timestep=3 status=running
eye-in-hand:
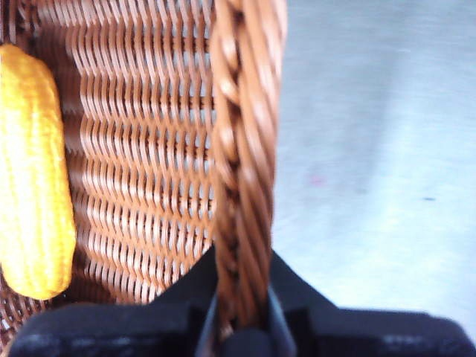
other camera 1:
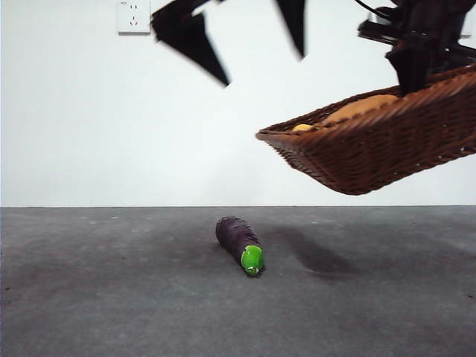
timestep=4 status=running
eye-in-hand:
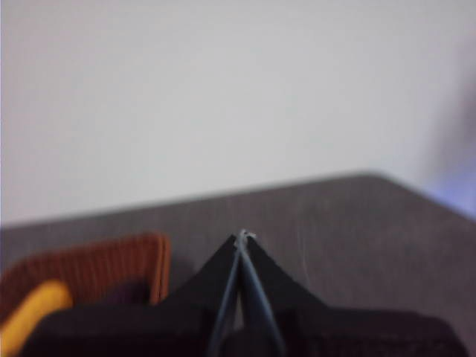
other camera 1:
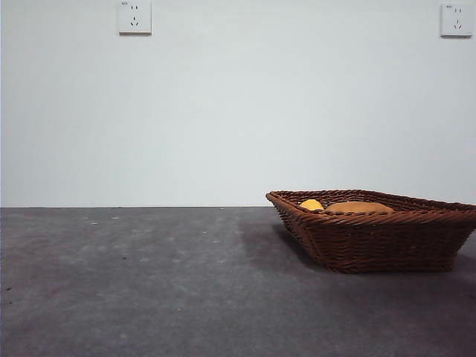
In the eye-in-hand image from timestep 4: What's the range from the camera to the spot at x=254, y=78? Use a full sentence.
Along the camera's viewing axis, the spot at x=254, y=78 is 70.8 cm out.
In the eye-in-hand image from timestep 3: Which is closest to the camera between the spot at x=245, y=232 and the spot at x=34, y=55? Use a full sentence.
Of the two, the spot at x=245, y=232 and the spot at x=34, y=55, the one nearest the camera is the spot at x=245, y=232.
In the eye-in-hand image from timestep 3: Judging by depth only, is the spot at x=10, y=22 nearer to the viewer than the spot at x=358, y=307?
yes
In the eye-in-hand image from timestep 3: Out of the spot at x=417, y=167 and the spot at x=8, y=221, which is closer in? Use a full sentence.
Of the spot at x=417, y=167 and the spot at x=8, y=221, nearest the camera position is the spot at x=8, y=221.
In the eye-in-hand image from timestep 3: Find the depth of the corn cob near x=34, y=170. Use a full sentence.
The z-distance from the camera to the corn cob near x=34, y=170 is 19.0 cm.
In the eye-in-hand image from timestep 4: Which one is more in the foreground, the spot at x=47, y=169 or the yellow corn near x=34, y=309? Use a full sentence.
The nearer to the camera, of the spot at x=47, y=169 and the yellow corn near x=34, y=309, is the yellow corn near x=34, y=309.
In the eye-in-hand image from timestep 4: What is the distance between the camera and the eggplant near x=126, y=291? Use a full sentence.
In camera coordinates, the eggplant near x=126, y=291 has a depth of 34.8 cm.
